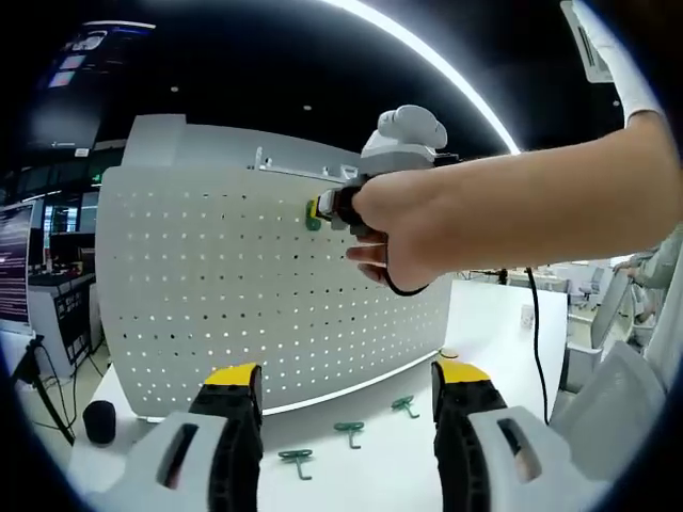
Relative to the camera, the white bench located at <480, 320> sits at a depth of 77.5 centimeters.
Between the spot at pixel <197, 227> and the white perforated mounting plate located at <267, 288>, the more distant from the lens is the white perforated mounting plate located at <267, 288>.
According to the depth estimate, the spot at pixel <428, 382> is 40.0 centimeters from the camera.
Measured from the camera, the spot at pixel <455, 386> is 7.8 centimeters away.
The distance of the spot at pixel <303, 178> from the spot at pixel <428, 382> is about 45.0 centimeters.
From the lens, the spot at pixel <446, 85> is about 174.4 centimeters away.
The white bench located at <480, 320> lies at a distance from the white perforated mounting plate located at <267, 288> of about 84.3 centimeters.
